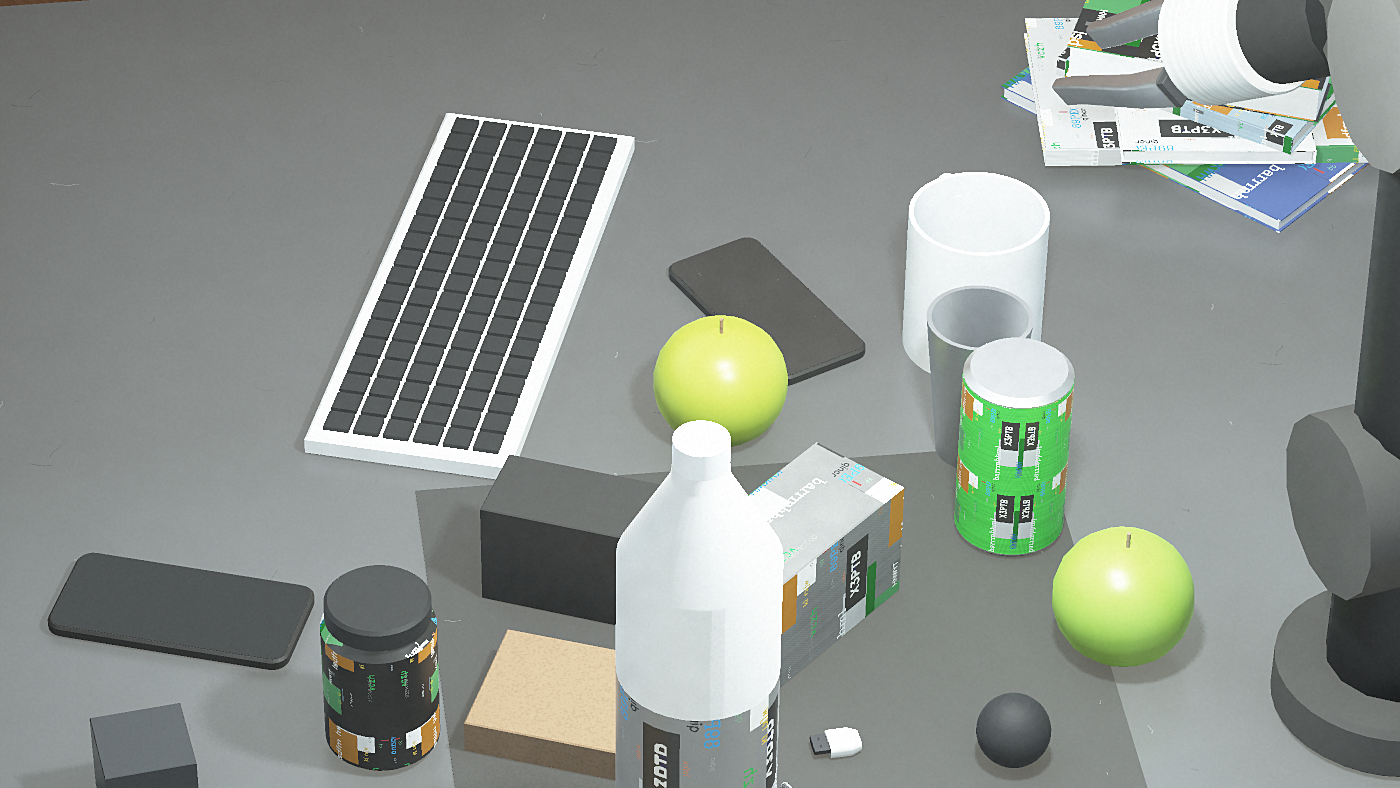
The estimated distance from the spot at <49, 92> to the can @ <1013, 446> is 0.80 metres.
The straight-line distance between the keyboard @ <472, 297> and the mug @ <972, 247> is 0.32 metres.
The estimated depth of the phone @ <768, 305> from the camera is 2.95 metres.
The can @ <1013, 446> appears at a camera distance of 2.72 metres.
